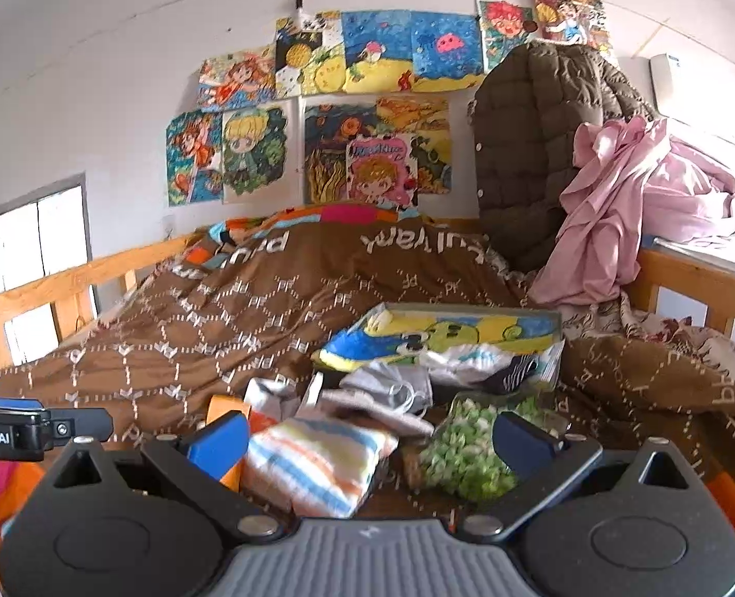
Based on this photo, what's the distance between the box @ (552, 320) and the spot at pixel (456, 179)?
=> roughly 85.6 cm
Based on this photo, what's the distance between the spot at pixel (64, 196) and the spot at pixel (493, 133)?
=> roughly 187.2 cm
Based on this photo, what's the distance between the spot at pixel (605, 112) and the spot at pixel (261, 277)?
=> roughly 95.6 cm
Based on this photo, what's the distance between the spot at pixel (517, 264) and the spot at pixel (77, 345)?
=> roughly 102.5 cm
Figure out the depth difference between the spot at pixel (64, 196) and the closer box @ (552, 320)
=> The gap is 77.1 cm.
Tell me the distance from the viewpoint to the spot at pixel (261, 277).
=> The camera is 83.8 cm from the spot at pixel (261, 277).
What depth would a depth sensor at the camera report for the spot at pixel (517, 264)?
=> Close to 96.0 cm.
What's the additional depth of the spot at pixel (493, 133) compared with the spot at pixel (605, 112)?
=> Approximately 21.8 cm.
